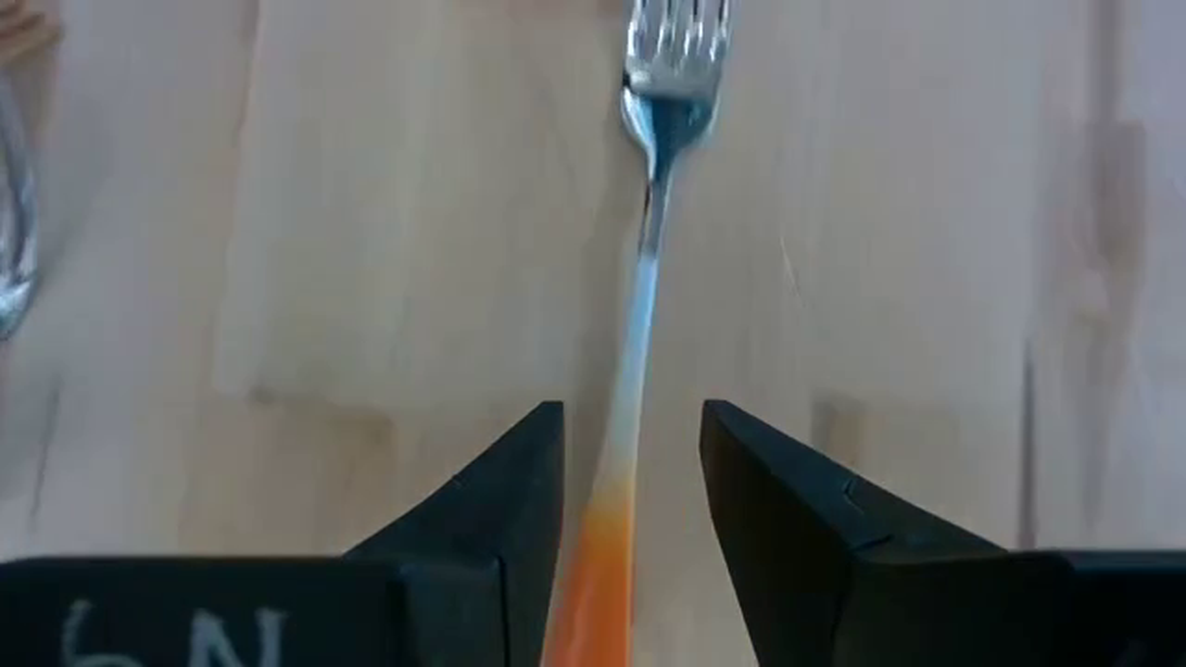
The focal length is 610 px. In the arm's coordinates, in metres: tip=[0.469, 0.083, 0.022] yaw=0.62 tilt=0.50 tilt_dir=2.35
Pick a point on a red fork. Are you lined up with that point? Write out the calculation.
Red fork: pixel (640, 317)
Where the gripper would land: (648, 428)
Error right in the image ≈ -0.002 m
Error up in the image ≈ 0.023 m
Image right, in the arm's axes = (cos(yaw), sin(yaw)) = (cos(0.62), sin(0.62)) = (0.814, 0.581)
Image up, in the arm's axes = (-sin(yaw), cos(yaw)) = (-0.581, 0.814)
Move = error right × image right + error up × image up = -0.002 × (0.814, 0.581) + 0.023 × (-0.581, 0.814) = (-0.015, 0.018) m
Target = tip + move = (0.469, 0.083) + (-0.015, 0.018) = (0.454, 0.101) m
Length of the move = √((-0.015)² + 0.018²) = 0.023 m
Lined up (within 0.02 m)? 0.023 ≥ 0.02, so no
